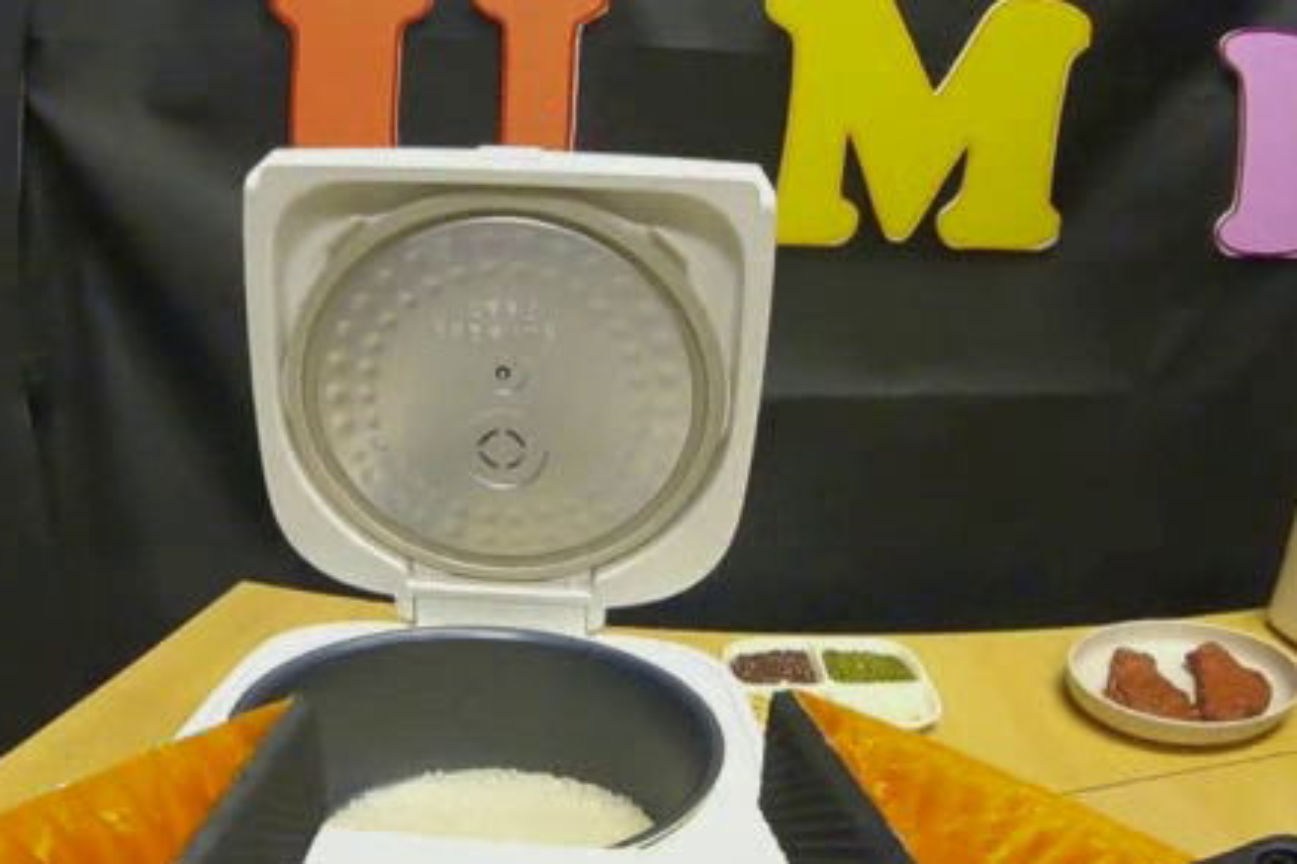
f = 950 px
Operator: Before I do anything, I need to know how wide the lid at (503, 295) is.
Robot: Probably around 21.3 cm.
